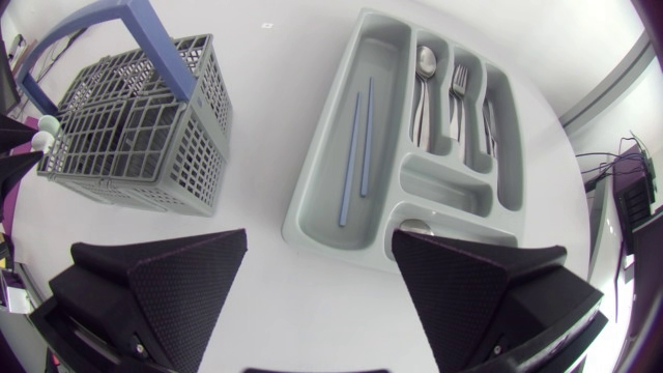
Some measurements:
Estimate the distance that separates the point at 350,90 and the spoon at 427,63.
A string stretched from the point at 350,90 to the spoon at 427,63 would measure 5.6 in.
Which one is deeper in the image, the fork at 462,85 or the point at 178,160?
Depth comparison of the point at 178,160 and the fork at 462,85: the farther is the fork at 462,85.
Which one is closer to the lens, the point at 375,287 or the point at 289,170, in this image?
Between the point at 375,287 and the point at 289,170, the one more in the foreground is the point at 375,287.
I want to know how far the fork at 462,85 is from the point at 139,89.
The actual distance between the fork at 462,85 and the point at 139,89 is close to 17.0 in.
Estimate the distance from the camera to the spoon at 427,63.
From the lens, the spoon at 427,63 is about 12.5 in away.
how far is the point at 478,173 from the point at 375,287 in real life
Taking depth into account, the point at 375,287 and the point at 478,173 are 6.7 in apart.
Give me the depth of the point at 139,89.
The camera is separated from the point at 139,89 by 5.7 in.
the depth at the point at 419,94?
The point at 419,94 sits 12.3 in from the camera.
